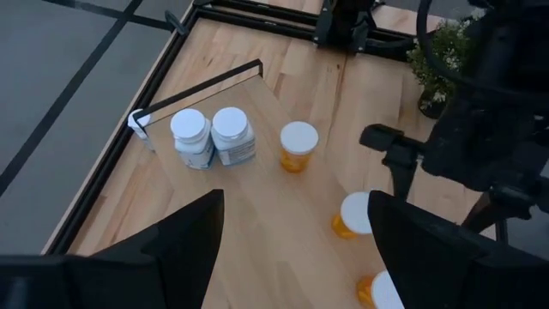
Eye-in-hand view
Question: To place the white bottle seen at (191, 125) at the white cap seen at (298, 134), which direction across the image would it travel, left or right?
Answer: right

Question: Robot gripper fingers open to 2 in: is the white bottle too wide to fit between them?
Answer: no

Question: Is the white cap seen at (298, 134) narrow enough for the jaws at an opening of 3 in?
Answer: yes

